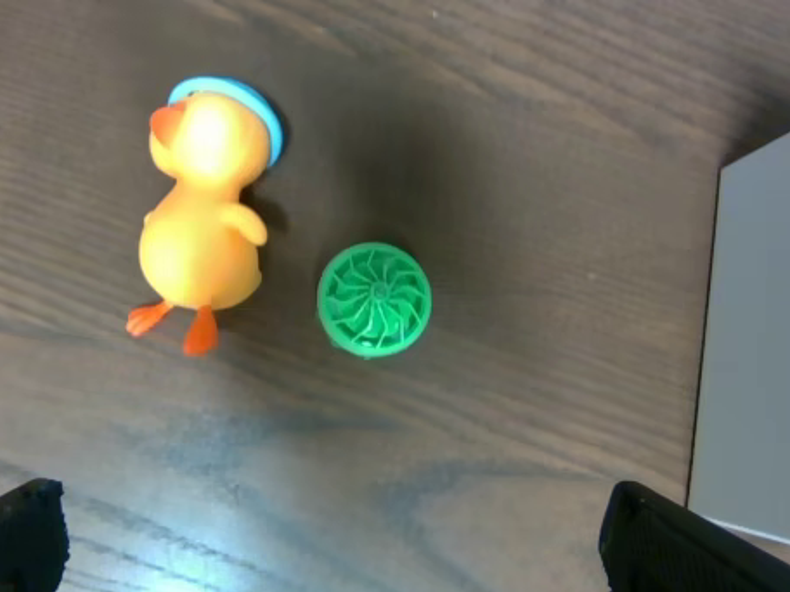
[INFO] side offset from the fingertips to the green toy: 2.2 cm to the right
[INFO] lens-to-green toy distance: 25.0 cm
[INFO] the duck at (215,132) axial distance ahead of gripper: 17.5 cm
[INFO] lateral correction for the duck: left
[INFO] required vertical TCP shift to the duck, wrist frame: 3.7 cm up
